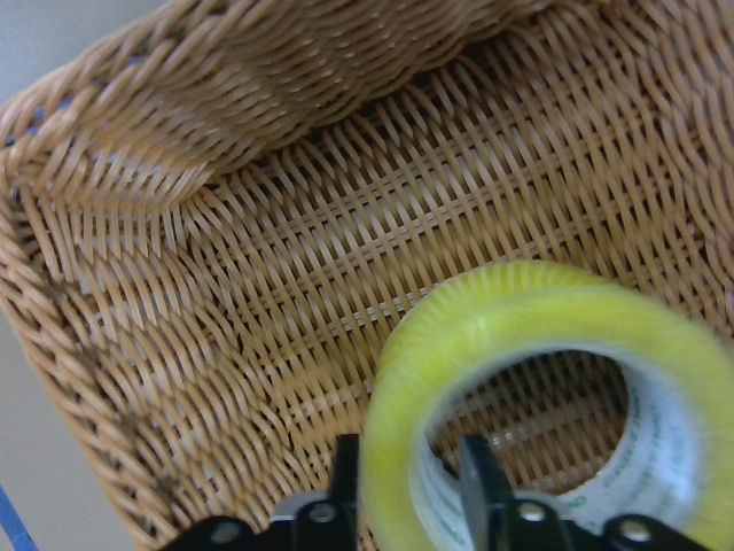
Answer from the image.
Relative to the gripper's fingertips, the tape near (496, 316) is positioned 24 millimeters to the right, 47 millimeters up and 4 millimeters back.
